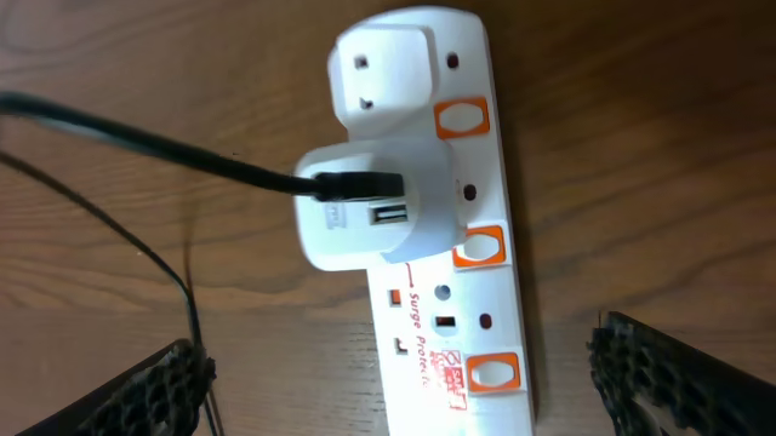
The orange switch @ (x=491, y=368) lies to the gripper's right.
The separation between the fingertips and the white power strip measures 4.5 inches.
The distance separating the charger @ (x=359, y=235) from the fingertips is 2.3 inches.
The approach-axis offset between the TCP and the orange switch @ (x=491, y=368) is 2.0 inches.
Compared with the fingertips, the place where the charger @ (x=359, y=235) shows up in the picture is higher.
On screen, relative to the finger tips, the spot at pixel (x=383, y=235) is higher.
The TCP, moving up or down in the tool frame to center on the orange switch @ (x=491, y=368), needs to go 2.2 inches down.
